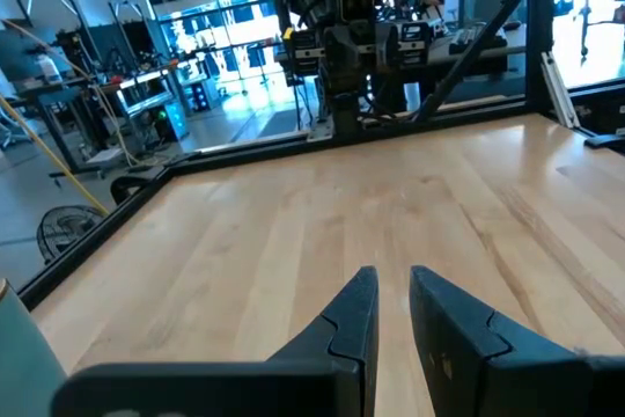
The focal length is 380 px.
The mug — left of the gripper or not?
Yep
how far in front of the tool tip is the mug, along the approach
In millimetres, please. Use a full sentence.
The forward distance from the fingertips along the gripper's pointing direction to the mug is 75 mm.
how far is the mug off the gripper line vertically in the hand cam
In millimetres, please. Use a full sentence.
In the gripper's own frame, the mug's up/down displacement from the approach line is 110 mm down.
